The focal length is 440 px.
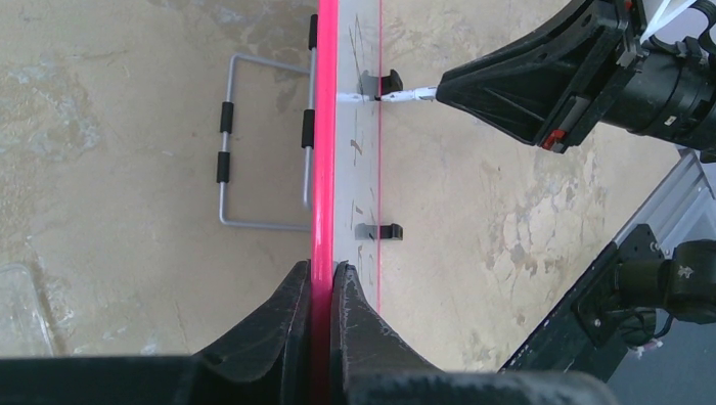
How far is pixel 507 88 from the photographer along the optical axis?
0.308 meters

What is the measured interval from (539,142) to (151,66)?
0.312 m

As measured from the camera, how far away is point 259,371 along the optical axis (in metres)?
0.063

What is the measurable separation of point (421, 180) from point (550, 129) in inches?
7.17

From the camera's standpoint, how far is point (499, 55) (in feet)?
1.030

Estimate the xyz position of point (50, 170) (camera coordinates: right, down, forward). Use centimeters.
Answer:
(-22.8, -2.4, 31.7)

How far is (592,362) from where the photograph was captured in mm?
560

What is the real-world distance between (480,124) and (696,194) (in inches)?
17.98

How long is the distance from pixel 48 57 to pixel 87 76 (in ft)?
0.092

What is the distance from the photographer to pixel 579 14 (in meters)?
0.281

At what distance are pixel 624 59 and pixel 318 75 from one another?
202 mm

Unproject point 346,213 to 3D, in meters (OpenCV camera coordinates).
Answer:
(-0.004, 0.004, 0.151)

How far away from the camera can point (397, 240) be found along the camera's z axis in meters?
0.452

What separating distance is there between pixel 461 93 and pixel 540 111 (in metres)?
0.056

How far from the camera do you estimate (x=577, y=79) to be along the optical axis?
0.274 m

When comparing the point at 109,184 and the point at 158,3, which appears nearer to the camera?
the point at 109,184

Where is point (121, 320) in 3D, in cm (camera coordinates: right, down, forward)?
(-18.0, 9.0, 32.8)

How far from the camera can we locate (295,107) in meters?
0.414

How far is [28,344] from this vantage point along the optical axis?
29.9 cm

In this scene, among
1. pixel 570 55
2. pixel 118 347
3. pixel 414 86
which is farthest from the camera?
pixel 414 86

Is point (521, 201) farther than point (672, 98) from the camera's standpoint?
Yes

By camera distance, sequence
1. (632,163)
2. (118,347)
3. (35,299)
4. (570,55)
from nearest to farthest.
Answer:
1. (570,55)
2. (35,299)
3. (118,347)
4. (632,163)

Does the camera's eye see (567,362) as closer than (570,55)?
No
